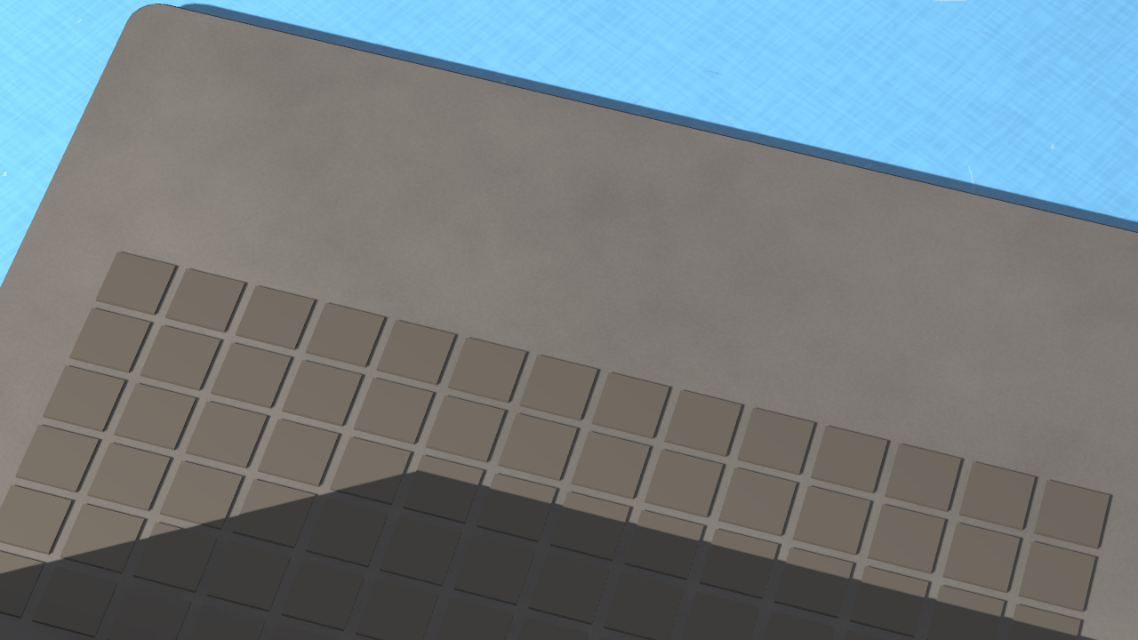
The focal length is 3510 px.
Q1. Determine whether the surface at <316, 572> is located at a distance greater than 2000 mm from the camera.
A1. no

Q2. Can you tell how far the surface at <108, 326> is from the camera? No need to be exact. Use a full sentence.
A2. From the lens, the surface at <108, 326> is about 902 mm away.

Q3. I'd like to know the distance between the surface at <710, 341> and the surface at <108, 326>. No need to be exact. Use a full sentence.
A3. The Euclidean distance from the surface at <710, 341> to the surface at <108, 326> measures 155 mm.

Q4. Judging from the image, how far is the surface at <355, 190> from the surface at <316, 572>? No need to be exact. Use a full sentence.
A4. From the surface at <355, 190> to the surface at <316, 572> it is 120 mm.

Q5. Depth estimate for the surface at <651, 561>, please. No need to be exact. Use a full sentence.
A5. The distance between the lens and the surface at <651, 561> is 864 mm.

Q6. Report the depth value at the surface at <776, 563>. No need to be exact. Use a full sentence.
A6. Along the camera's viewing axis, the surface at <776, 563> is 866 mm out.

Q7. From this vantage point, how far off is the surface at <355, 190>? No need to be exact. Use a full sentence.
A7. From the viewpoint of this photo, the surface at <355, 190> is 931 mm away.

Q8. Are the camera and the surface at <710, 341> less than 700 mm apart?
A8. no

